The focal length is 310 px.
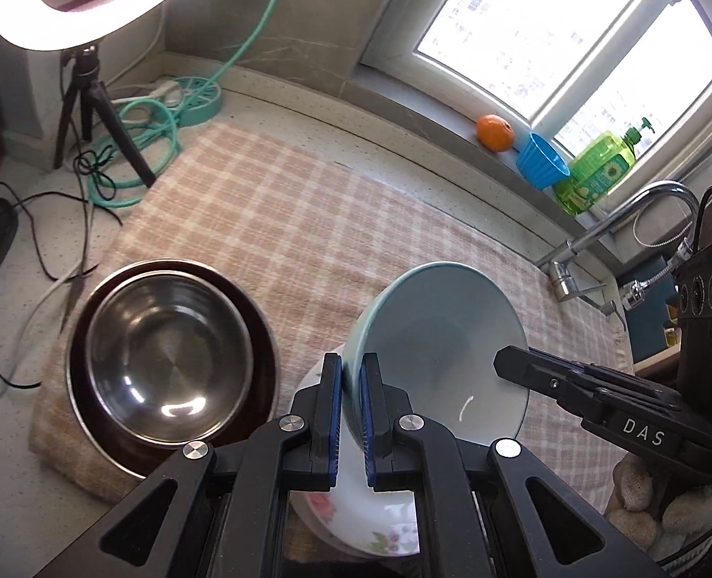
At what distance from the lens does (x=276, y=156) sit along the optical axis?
0.358m

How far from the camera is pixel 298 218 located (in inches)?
12.86

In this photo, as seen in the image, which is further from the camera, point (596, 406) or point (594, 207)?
point (594, 207)

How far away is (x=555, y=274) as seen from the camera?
0.453 metres

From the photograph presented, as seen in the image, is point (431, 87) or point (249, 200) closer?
point (249, 200)

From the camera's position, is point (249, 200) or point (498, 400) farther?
point (249, 200)

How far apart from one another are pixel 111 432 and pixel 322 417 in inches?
5.89

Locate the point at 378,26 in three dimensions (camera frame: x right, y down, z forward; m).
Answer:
(0.042, -0.465, 0.409)

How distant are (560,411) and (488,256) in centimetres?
26.0

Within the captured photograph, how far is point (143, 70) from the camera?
34.1cm

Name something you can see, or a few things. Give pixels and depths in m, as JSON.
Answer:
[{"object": "blue cup", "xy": [543, 159], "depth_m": 0.455}, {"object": "pale blue bowl", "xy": [438, 339], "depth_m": 0.167}, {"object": "tripod", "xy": [118, 131], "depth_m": 0.223}, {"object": "green bottle", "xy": [596, 172], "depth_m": 0.451}, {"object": "floral plate", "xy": [357, 528], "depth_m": 0.172}, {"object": "steel bowl", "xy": [168, 355], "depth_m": 0.183}]

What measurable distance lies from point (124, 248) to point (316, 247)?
0.196m

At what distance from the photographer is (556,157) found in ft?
1.658

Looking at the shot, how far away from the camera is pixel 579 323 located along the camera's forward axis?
46.9 cm

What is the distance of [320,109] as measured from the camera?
0.460m

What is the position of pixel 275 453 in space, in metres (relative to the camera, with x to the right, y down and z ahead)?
(-0.019, 0.040, 0.066)

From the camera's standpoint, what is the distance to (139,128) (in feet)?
1.084

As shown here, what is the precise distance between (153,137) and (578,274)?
878 mm
